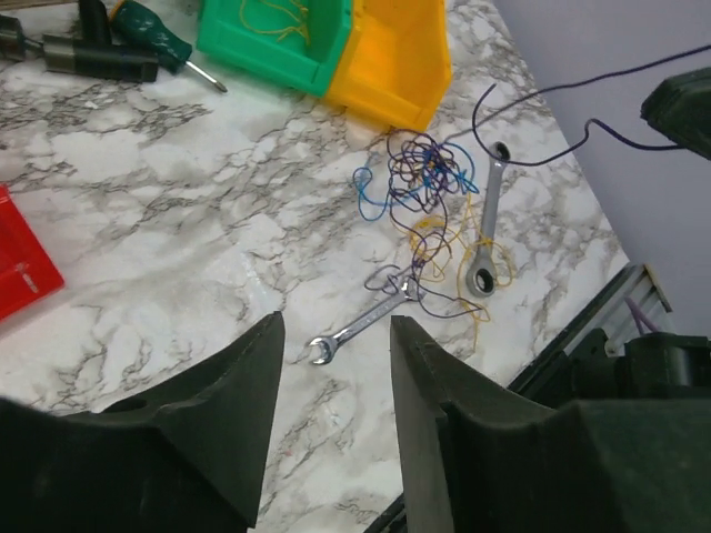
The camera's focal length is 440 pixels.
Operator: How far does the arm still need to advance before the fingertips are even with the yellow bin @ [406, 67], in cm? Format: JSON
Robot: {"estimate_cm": 43}
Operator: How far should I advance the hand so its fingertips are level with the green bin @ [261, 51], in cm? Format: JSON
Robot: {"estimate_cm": 31}
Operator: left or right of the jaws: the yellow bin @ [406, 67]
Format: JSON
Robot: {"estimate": "right"}
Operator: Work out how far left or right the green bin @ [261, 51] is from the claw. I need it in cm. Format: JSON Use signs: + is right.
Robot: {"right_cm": -8}
